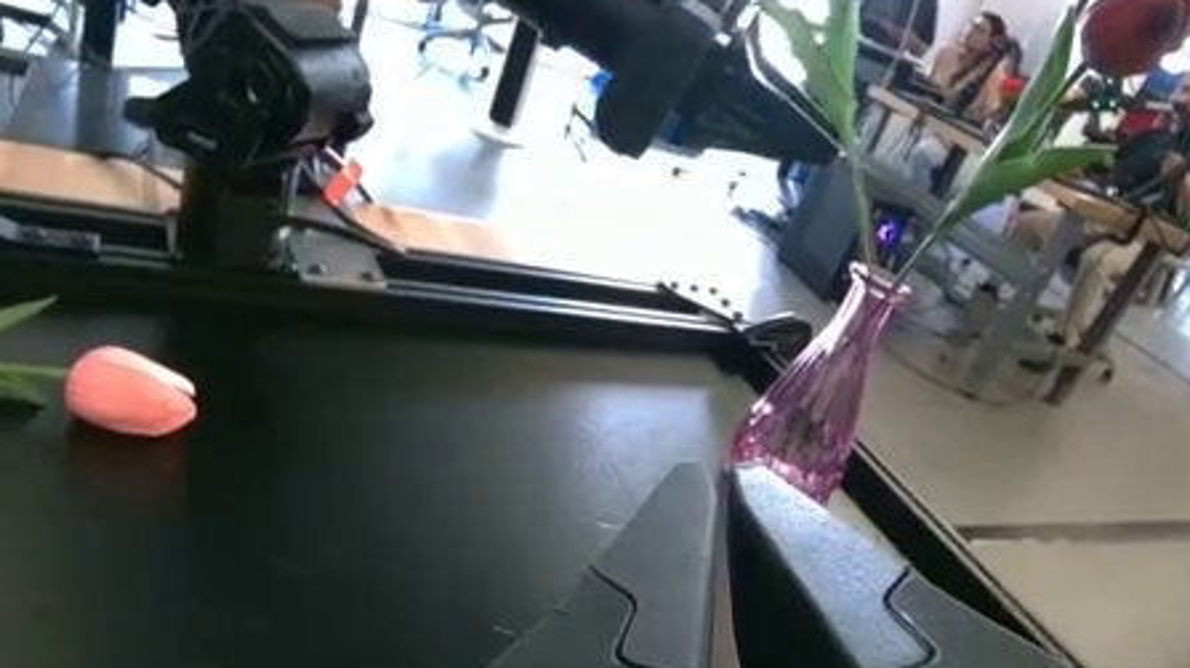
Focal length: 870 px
the pink tulip at pixel [131, 395] aperture needed (cm) = 3.2
camera-to-pink tulip at pixel [131, 395] distance (cm) = 35.6
